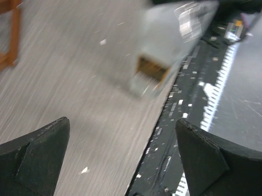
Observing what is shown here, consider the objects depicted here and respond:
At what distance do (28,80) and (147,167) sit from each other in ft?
1.020

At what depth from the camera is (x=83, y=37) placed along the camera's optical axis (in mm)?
387

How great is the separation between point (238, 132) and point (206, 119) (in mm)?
104

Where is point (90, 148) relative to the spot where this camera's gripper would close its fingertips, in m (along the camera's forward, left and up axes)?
(0.214, 0.077, -0.085)

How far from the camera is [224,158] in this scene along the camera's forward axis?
7.6cm

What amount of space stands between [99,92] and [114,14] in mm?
190

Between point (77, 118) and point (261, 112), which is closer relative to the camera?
point (77, 118)

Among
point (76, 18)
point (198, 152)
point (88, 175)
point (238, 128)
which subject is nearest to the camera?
point (198, 152)

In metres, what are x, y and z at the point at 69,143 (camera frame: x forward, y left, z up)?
(0.353, 0.125, -0.092)

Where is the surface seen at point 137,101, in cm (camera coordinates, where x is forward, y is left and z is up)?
(40.3, -1.5, -0.9)

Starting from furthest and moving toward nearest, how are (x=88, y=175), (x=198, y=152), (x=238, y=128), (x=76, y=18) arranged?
(x=238, y=128)
(x=76, y=18)
(x=88, y=175)
(x=198, y=152)

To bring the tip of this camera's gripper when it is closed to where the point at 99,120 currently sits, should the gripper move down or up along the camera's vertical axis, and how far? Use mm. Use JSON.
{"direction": "down", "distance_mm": 30}

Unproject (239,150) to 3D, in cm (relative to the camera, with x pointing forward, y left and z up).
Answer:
(8.0, -4.9, -2.3)

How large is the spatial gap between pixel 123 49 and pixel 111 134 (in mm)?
194

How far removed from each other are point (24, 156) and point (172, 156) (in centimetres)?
37.4

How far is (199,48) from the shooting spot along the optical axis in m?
0.468

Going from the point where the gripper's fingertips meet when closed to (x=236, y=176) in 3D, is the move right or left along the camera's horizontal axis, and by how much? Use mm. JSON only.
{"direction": "right", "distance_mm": 48}

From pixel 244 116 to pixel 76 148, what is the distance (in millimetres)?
437

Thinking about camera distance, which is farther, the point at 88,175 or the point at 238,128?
the point at 238,128

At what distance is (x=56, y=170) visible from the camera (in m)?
0.118

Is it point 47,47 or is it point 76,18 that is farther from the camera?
point 76,18

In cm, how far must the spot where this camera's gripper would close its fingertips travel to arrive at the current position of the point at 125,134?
24.6

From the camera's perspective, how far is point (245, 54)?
1.673 ft

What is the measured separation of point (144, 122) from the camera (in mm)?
402

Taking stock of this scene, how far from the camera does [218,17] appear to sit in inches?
19.15

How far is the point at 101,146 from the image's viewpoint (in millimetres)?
370

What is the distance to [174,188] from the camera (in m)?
0.399
